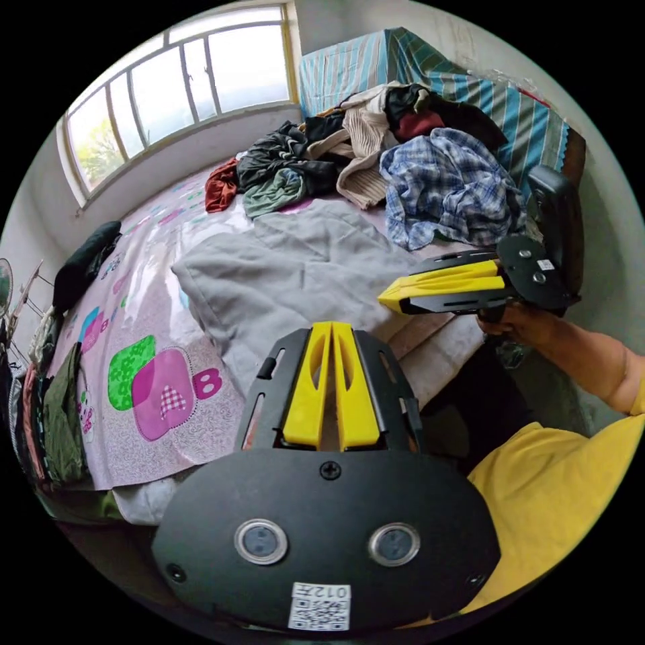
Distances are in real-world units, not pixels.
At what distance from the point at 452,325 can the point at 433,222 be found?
23.2 cm

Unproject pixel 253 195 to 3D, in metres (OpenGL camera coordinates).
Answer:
(-0.204, 0.381, -0.449)

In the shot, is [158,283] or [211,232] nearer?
[158,283]

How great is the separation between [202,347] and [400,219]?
417mm

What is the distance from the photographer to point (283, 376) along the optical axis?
0.085 m

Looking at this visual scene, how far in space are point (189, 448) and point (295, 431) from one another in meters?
0.194

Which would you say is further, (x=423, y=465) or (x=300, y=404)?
(x=300, y=404)

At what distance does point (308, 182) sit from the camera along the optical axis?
16.34 inches

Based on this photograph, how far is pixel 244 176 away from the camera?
0.485 metres

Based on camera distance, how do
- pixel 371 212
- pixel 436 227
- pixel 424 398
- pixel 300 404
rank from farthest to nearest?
pixel 371 212 > pixel 436 227 > pixel 424 398 > pixel 300 404

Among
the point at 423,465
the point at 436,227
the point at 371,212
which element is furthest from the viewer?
the point at 371,212

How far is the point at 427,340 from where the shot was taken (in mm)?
210

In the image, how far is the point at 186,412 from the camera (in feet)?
0.584

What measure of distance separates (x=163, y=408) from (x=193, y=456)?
0.265 ft

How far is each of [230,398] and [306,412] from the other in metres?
0.154

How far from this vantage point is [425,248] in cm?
29.9

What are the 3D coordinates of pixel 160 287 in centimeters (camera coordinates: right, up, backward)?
(-34.7, 8.5, -30.8)

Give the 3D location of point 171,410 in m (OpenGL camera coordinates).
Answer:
(-0.193, -0.104, -0.179)

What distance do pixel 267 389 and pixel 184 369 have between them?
21.0 cm

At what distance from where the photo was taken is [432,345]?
0.207 m

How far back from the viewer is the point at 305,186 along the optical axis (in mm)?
428

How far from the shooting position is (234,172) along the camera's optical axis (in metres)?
0.549

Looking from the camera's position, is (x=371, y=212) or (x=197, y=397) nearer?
(x=197, y=397)
